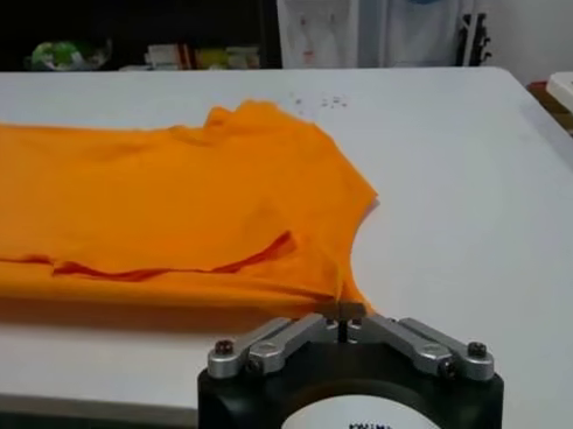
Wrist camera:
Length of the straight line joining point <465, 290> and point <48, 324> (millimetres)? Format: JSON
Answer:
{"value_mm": 291}
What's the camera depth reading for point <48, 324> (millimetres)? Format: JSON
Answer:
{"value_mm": 274}
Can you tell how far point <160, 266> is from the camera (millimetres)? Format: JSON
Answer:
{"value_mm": 287}
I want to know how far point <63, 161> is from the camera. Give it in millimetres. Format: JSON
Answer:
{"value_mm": 451}
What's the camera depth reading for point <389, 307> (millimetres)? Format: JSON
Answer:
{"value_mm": 258}
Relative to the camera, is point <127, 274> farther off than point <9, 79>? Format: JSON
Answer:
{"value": false}
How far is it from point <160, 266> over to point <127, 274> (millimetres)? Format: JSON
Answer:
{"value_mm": 22}
